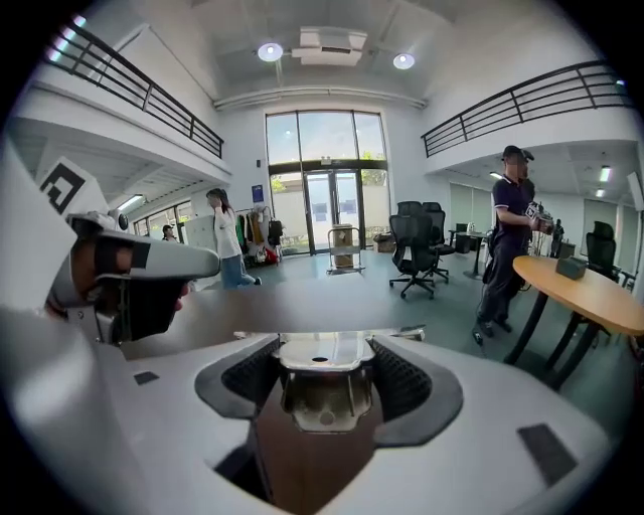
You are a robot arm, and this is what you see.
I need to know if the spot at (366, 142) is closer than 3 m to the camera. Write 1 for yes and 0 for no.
0
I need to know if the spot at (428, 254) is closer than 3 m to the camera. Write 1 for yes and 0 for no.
1
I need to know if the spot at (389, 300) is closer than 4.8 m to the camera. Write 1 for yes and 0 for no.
1
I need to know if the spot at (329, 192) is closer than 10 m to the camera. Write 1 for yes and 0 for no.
1
